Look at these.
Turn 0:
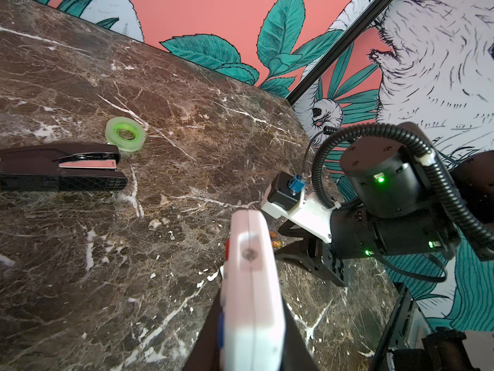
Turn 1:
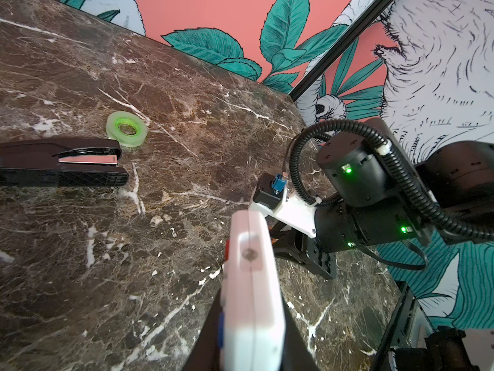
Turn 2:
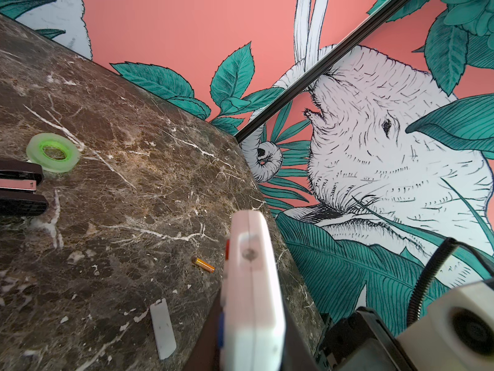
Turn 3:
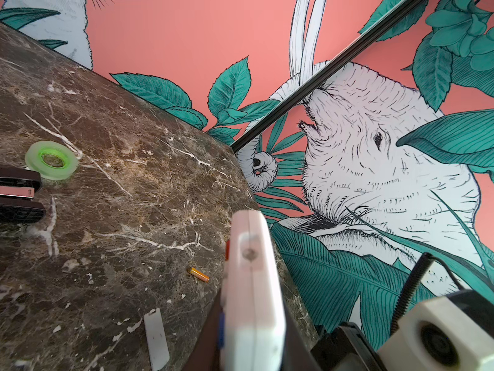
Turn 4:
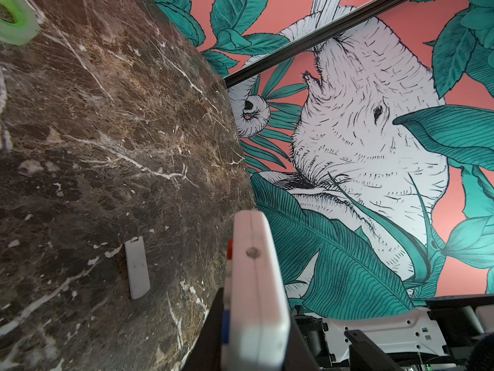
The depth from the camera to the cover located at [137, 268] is 239 millimetres.
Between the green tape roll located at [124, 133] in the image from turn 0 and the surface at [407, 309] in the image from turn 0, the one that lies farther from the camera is the surface at [407, 309] in the image from turn 0.
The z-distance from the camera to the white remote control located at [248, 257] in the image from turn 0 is 66 millimetres.
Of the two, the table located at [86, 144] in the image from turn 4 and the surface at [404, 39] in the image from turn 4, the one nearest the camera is the table located at [86, 144] in the image from turn 4.
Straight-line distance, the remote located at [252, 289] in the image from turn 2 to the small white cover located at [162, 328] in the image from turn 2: 49 millimetres.
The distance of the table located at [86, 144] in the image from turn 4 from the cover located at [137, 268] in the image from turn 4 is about 140 millimetres.
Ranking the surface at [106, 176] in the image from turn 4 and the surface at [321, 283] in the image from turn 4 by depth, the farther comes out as the surface at [321, 283] in the image from turn 4.
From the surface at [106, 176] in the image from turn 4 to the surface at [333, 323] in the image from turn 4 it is 469 millimetres.
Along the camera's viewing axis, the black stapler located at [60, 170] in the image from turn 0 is 211 millimetres out.
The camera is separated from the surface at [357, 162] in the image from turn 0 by 194 millimetres.
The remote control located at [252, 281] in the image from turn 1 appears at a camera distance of 59 millimetres.
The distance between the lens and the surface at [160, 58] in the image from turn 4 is 408 millimetres.
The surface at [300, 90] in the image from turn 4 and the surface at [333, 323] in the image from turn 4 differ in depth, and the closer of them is the surface at [333, 323] in the image from turn 4.
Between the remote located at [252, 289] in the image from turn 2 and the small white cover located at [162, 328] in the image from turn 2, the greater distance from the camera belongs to the small white cover.
